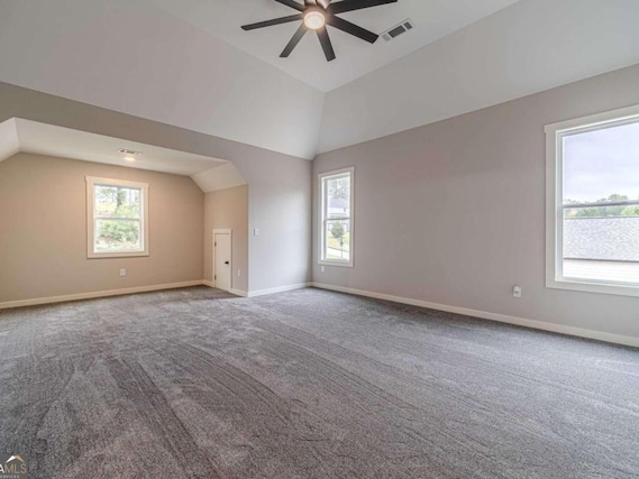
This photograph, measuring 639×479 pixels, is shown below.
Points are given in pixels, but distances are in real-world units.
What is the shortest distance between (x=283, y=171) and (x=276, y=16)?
3.14 m

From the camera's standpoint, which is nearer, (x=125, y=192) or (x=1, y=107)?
(x=1, y=107)

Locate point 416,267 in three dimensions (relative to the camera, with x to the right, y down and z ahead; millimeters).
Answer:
(1718, 501, 5196)

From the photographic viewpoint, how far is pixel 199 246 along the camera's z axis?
7232mm

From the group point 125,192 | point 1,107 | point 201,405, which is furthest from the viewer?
point 125,192

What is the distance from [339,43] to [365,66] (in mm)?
746

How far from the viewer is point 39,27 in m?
3.03

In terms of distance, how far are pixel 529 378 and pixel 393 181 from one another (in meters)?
3.75

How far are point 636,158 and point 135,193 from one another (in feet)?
27.0

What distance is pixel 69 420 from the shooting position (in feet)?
6.35

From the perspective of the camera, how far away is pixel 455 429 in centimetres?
191

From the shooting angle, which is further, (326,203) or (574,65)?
(326,203)

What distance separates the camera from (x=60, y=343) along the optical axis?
3.29m

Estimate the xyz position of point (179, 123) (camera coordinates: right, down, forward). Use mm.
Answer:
(-2248, -1849, 4614)

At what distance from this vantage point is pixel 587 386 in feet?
8.17

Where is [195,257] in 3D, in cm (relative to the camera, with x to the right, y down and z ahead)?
(-308, 45, 719)

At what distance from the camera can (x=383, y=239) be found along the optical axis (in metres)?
5.66

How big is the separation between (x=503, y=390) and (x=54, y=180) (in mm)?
7342

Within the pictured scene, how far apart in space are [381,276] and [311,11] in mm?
4318

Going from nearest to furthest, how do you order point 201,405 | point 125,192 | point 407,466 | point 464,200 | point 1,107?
point 407,466, point 201,405, point 1,107, point 464,200, point 125,192

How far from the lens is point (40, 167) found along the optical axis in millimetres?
5103

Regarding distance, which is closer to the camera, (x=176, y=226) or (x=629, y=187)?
(x=629, y=187)

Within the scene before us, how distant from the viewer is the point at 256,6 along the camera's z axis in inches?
130
